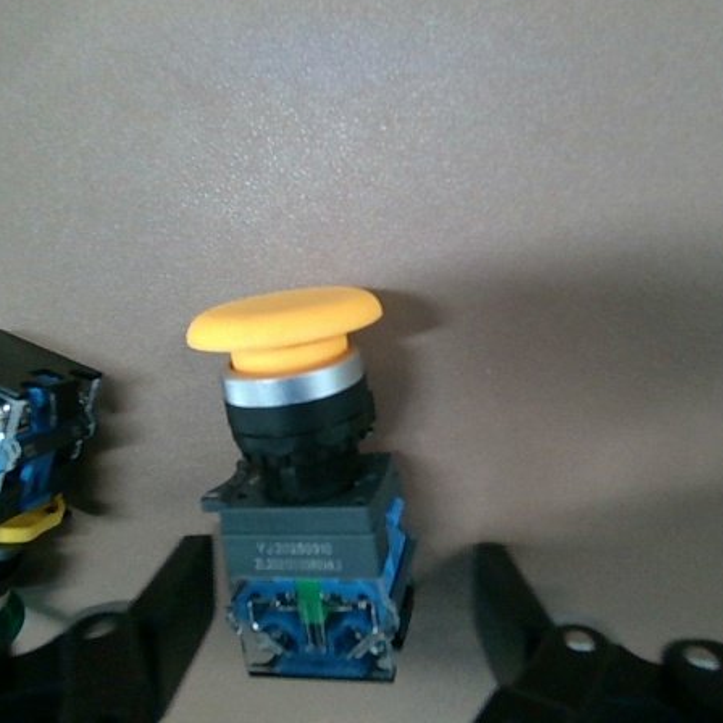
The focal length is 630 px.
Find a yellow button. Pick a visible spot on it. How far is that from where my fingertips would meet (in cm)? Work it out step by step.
Where the fingertips would meet: at (348, 565), depth ≈ 16.4 cm
Yellow button: at (280, 334), depth ≈ 11.7 cm
Forward = object depth − fingertip depth = 11.7 − 16.4 = -4.7 cm
Right of the fingertips ≈ -1.0 cm
Down from the fingertips ≈ -6.0 cm
Total distance = √(forward² + right² + down²) = √((-4.7)² + (-1.0)² + (-6.0)²) = 7.7 cm
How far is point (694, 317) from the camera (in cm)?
13.0
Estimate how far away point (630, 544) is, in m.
0.140
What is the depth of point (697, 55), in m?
0.122
